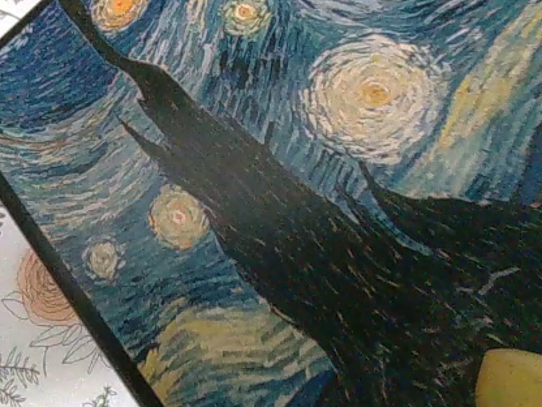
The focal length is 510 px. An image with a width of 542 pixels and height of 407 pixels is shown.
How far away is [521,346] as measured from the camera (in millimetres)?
102

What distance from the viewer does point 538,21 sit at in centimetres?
11.7

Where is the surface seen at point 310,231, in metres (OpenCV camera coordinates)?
(0.009, 0.006, 0.114)

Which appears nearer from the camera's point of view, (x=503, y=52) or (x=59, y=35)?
(x=503, y=52)

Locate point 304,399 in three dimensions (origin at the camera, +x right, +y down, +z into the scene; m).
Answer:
(0.007, 0.040, 0.105)

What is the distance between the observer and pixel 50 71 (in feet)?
0.45

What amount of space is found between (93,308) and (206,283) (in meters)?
0.03

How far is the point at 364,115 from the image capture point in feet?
0.39

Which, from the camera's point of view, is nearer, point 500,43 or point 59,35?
point 500,43

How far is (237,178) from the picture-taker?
120 millimetres

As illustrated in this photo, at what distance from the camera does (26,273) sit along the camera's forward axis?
21.5 cm

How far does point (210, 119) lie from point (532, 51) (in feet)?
0.24

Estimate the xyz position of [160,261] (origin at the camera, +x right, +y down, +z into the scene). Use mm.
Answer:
(-26, 14, 119)

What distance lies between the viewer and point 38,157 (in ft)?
0.43

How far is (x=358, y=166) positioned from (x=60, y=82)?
0.08 m

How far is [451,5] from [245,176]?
6.2cm

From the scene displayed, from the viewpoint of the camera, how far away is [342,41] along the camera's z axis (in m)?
0.12

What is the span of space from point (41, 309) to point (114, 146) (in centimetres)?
11.9

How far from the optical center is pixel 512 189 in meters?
0.11

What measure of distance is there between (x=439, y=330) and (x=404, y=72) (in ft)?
0.19
